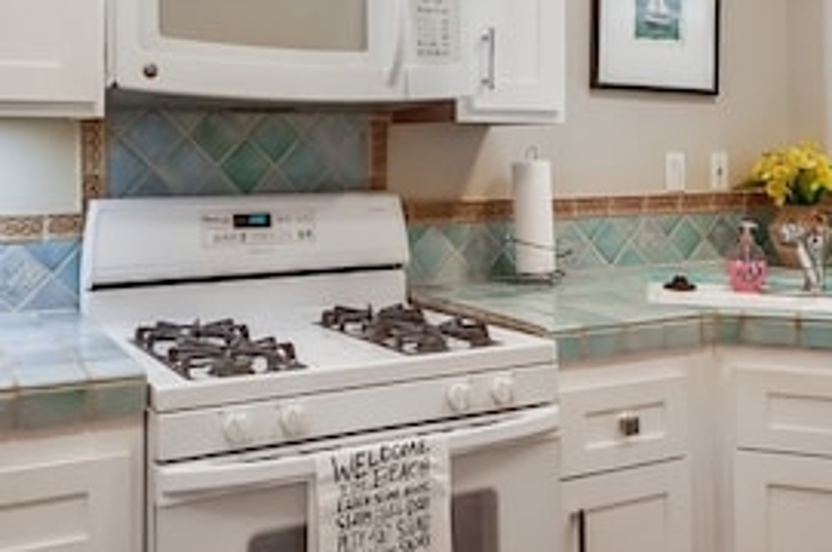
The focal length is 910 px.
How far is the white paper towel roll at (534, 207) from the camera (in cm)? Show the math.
Opposite edges: (531, 152), (536, 278)
Actual size ≈ 32.1 cm
Apparent size = √((536 - 531)² + (278 - 152)²) = 126 px
Distance = focal length × actual size / apparent size = 910 × 32.1 / 126 = 231.8 cm
